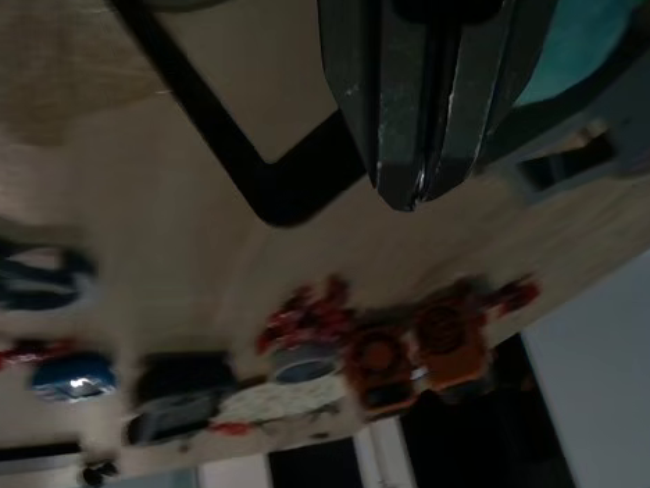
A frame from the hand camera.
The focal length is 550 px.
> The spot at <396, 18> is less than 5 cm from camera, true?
no
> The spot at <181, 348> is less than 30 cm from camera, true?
no
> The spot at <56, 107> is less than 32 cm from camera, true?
yes
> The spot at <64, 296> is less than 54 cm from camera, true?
yes
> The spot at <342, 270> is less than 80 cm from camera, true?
yes
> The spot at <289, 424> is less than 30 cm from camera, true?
no
